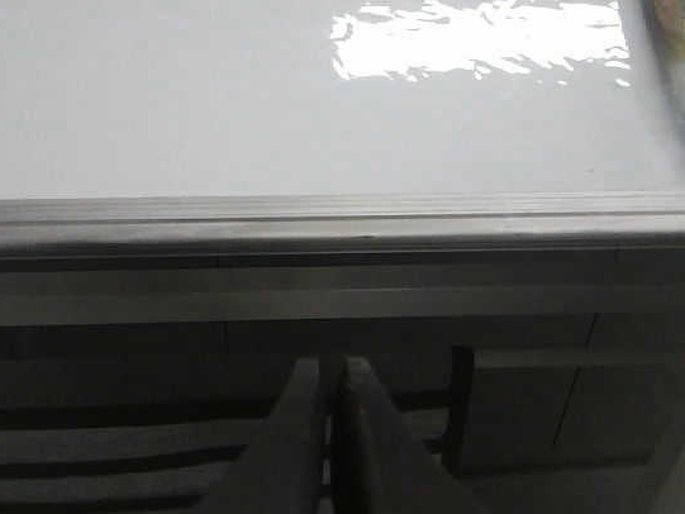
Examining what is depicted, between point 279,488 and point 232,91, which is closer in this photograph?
point 279,488

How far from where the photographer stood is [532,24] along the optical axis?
258mm

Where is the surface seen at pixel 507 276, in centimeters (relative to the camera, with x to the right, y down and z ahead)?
(6.9, 0.8, 26.5)

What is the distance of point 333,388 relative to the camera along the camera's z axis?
0.105 meters

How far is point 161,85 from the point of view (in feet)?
0.814

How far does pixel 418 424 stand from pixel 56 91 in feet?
0.789

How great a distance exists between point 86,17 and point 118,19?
1.3 cm

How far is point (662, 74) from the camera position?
0.845 ft

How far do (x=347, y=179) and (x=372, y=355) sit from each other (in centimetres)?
9.5

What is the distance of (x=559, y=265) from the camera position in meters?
0.260

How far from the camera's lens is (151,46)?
249 mm

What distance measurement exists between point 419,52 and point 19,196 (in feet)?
0.554

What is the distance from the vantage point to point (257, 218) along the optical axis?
240 mm

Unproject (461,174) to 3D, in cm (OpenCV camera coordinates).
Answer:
(4.8, -3.3, 25.0)

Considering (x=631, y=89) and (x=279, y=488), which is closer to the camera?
(x=279, y=488)

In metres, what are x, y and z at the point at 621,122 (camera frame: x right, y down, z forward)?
(0.113, -0.055, 0.255)

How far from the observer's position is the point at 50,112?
245mm

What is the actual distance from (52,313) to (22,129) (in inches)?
3.03

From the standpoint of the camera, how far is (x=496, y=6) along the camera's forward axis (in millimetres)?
258

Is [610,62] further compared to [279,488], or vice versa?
[610,62]

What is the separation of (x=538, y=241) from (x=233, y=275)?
0.400 ft
